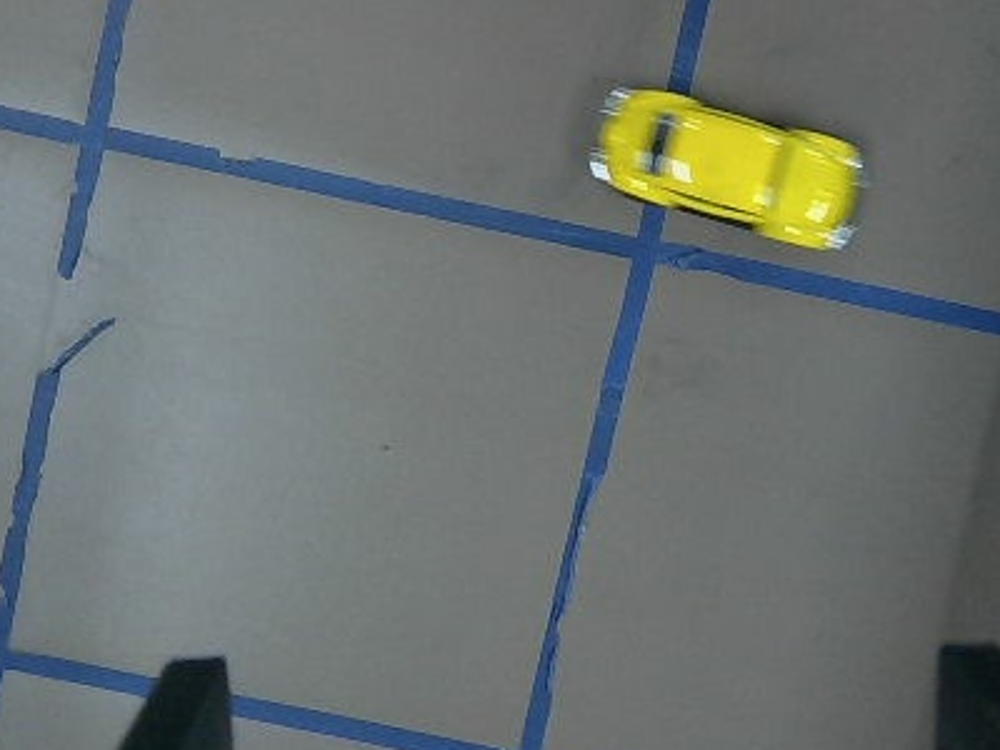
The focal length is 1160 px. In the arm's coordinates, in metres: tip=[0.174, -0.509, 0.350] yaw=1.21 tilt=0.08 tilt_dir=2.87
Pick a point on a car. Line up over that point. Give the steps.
Car: at (671, 151)
Going straight down, the gripper lands at: (527, 377)
Offset right in the image ≈ 0.063 m
Offset up in the image ≈ 0.097 m
Image right, in the arm's axes = (cos(yaw), sin(yaw)) = (cos(1.21), sin(1.21)) = (0.353, 0.936)
Image up, in the arm's axes = (-sin(yaw), cos(yaw)) = (-0.936, 0.353)
Move = offset right × image right + offset up × image up = 0.063 × (0.353, 0.936) + 0.097 × (-0.936, 0.353) = (-0.069, 0.093) m
New position = tip + move = (0.174, -0.509) + (-0.069, 0.093) = (0.105, -0.416) m
Length of the move = √((-0.069)² + 0.093²) = 0.116 m
Lined up before the move (within 0.02 m)? 0.116 ≥ 0.02, so no
